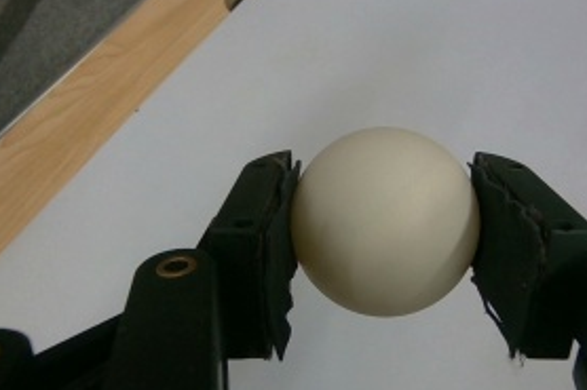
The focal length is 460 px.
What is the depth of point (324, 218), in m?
0.090
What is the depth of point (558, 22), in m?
0.365
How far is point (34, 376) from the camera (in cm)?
6.1
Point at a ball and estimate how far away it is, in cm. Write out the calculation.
Location: (385, 211)
Edges: (292, 221), (478, 221)
Size in pixels = 478 − 292 = 186 px
True size ≈ 3.8 cm
Depth = focal length × true size / size in pixels = 460 × 3.8 / 186 = 9.4 cm
